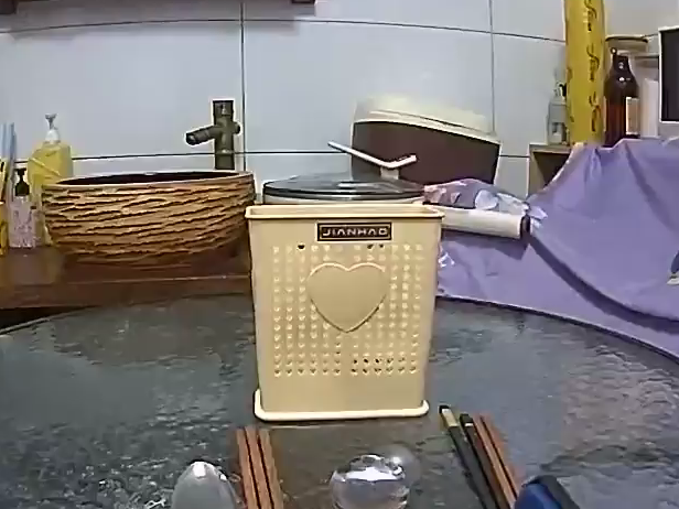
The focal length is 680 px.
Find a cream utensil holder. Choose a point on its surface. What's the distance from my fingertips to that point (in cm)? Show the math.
Where the fingertips would meet: at (239, 468), depth ≈ 13.1 cm
Cream utensil holder: at (341, 322), depth ≈ 48.9 cm
Forward = object depth - fingertip depth = 48.9 - 13.1 = 35.8 cm
Right of the fingertips ≈ 7.3 cm
Down from the fingertips ≈ -1.3 cm
Total distance = √(forward² + right² + down²) = √(35.8² + 7.3² + (-1.3)²) = 36.6 cm
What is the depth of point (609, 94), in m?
1.203
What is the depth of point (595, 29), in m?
1.283
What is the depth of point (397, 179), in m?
1.174
